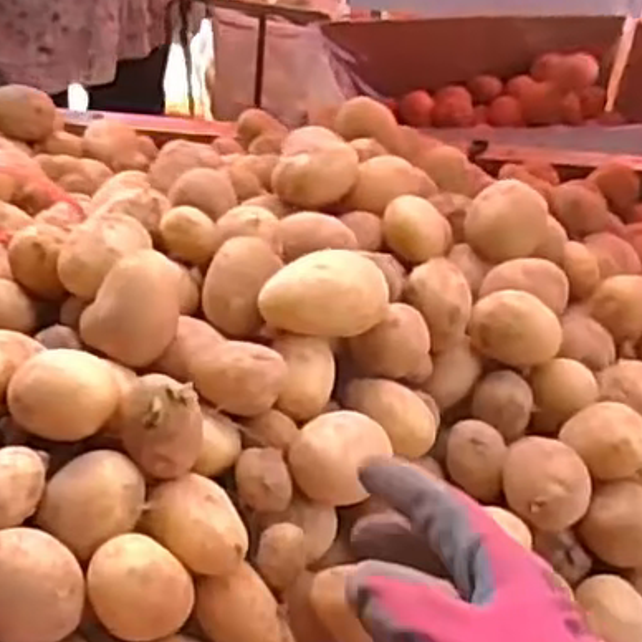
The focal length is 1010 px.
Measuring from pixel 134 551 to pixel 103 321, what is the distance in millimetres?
122

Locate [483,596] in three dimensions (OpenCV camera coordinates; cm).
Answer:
(6.0, 10.2, 37.7)

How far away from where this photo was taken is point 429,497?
41.2cm

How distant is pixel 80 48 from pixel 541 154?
66.8 cm

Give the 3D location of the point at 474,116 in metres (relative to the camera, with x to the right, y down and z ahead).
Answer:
(0.180, -0.242, 1.207)

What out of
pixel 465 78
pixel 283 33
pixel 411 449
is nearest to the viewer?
pixel 411 449

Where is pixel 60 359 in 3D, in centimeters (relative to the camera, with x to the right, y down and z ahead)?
(-11.8, 1.8, 44.8)

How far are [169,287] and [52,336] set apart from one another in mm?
79

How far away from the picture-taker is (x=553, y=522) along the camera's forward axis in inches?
21.14

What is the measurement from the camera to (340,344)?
0.571 meters

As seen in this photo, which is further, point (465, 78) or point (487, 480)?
point (465, 78)

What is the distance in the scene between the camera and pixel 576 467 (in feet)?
1.797

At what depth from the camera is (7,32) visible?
1.280 meters

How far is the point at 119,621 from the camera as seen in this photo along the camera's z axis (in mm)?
422

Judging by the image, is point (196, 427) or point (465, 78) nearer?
point (196, 427)

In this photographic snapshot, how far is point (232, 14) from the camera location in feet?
4.580

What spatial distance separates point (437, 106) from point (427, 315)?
2.245 ft

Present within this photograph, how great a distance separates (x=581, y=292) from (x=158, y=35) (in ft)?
2.973

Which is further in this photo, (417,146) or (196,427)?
(417,146)

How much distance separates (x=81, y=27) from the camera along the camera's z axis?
131.4cm

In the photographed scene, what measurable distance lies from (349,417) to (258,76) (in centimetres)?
99.5

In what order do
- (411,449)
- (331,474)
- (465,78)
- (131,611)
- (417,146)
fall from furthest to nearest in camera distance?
(465,78)
(417,146)
(411,449)
(331,474)
(131,611)

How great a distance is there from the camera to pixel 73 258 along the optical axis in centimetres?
53.1
